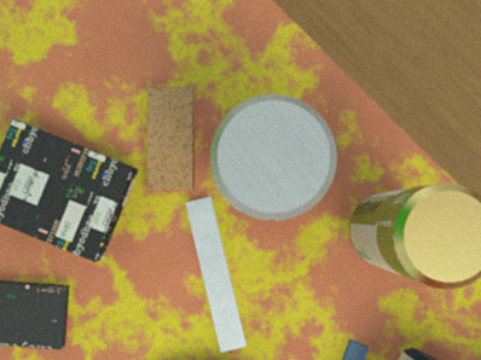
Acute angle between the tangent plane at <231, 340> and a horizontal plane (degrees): 0
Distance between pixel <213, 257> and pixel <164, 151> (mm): 83
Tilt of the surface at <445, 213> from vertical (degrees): 90
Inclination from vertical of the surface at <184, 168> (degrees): 90
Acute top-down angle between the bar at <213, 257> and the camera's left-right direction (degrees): 77
